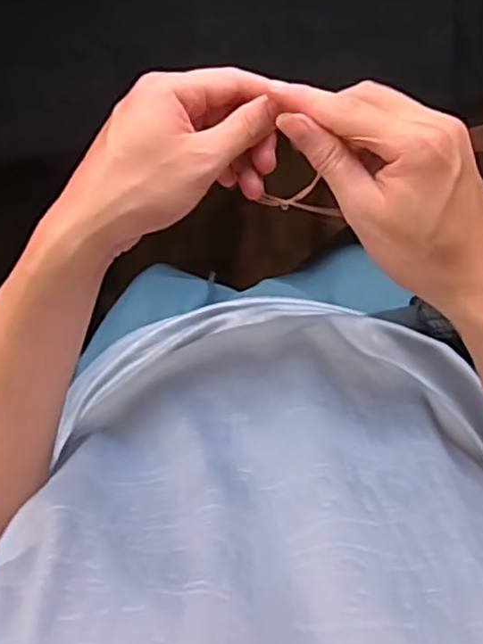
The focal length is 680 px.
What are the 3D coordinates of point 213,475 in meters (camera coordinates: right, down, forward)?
(-0.013, 0.069, 0.335)

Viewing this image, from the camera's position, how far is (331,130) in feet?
1.089

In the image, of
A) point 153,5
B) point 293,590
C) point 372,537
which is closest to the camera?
point 293,590

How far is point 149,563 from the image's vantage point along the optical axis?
0.927 feet

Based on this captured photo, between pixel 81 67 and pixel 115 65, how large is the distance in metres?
0.035

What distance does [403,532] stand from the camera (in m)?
0.301

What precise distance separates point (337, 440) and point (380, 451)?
0.073 ft

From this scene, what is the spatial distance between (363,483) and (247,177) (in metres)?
0.168

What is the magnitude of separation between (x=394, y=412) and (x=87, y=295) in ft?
0.602

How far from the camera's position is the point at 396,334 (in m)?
0.490

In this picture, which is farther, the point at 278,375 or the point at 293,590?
the point at 278,375

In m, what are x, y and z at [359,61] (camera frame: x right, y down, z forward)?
(0.112, -0.248, 0.615)

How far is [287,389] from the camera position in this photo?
0.402 m

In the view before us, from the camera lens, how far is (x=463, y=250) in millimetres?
328

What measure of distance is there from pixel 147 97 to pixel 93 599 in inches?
8.85

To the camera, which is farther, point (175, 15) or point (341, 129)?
point (175, 15)

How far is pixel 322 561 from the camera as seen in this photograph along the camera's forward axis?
11.23 inches

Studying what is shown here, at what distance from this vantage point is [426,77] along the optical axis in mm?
617

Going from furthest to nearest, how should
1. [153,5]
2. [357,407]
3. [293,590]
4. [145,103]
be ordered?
[153,5], [357,407], [145,103], [293,590]

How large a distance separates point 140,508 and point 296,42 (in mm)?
462

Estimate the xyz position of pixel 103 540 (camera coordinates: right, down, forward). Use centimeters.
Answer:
(-5.6, 8.6, 29.8)

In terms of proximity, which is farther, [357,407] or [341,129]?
[357,407]

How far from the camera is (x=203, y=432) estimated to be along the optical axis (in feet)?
1.219
